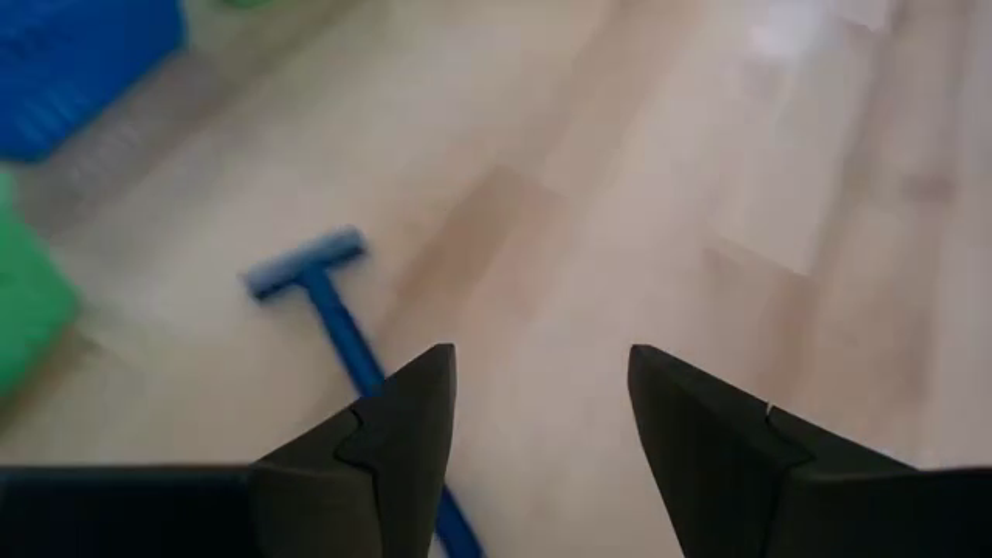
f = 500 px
How far must the arm move sideways so the gripper is aligned with the blue razor at <335, 316>?
It comes to 2.4 inches left.

Forward distance along the gripper's axis, fingertips to the blue razor at <335, 316>?
1.8 inches ahead.

